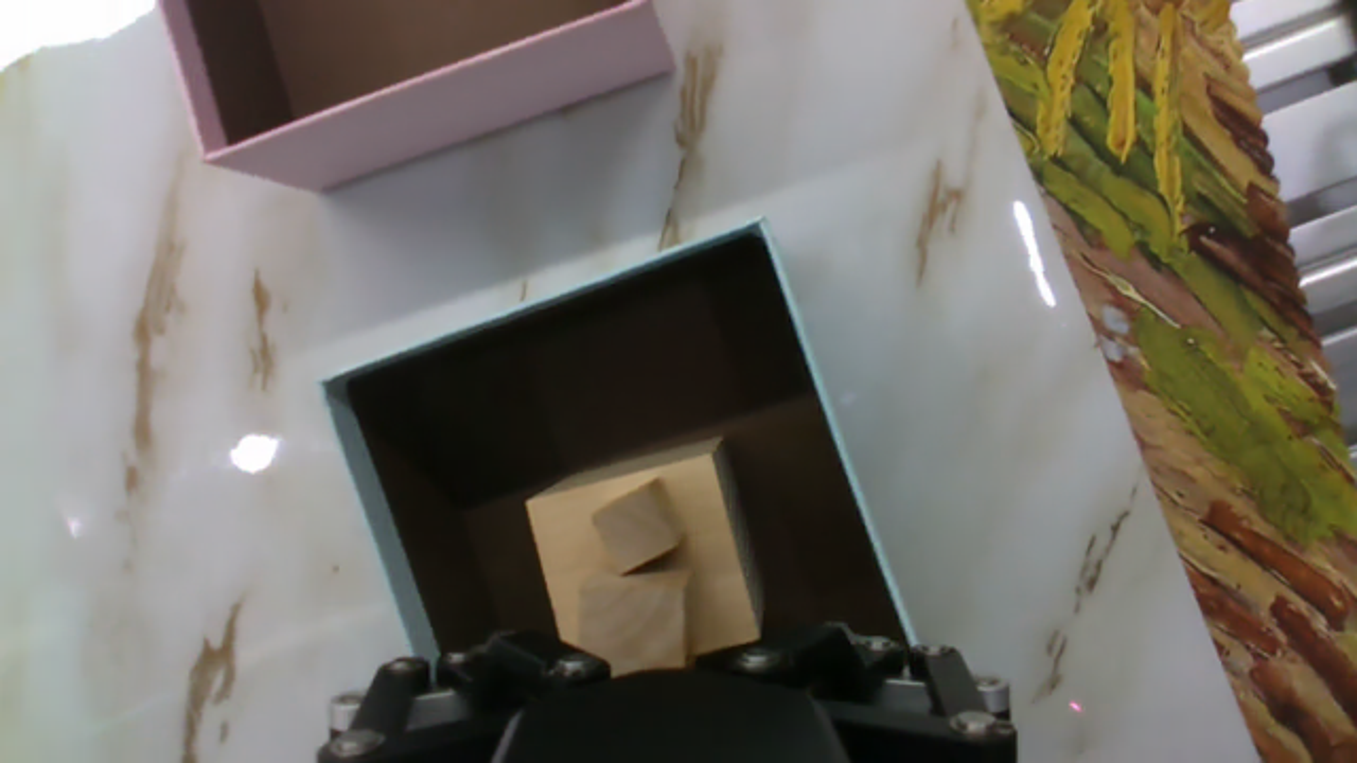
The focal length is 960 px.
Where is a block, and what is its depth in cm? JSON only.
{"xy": [635, 562], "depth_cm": 27.5}
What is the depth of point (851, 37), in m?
0.339
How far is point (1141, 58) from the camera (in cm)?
33.0
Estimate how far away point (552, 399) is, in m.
0.352
